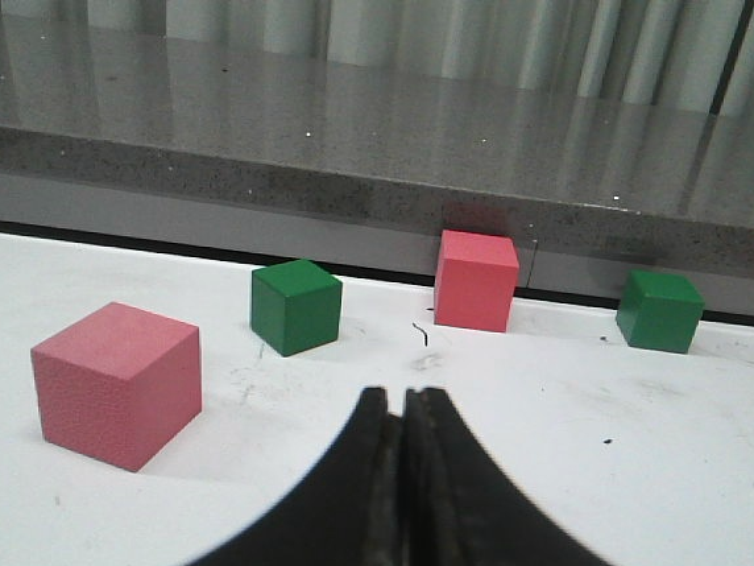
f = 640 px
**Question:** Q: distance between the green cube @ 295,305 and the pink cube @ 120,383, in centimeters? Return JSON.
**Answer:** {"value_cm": 14.4}

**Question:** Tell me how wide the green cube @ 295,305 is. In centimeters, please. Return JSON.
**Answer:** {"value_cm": 6.4}

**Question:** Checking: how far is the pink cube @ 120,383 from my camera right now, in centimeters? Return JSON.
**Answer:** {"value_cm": 31.7}

